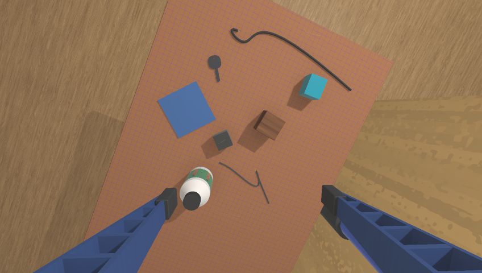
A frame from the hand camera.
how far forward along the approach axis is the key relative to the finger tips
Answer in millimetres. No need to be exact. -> About 314 mm.
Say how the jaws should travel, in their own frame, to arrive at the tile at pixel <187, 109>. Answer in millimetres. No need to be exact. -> 116 mm left, 53 mm up and 310 mm forward, relative to the hand.
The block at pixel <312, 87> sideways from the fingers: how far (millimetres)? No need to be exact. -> From here, 151 mm right.
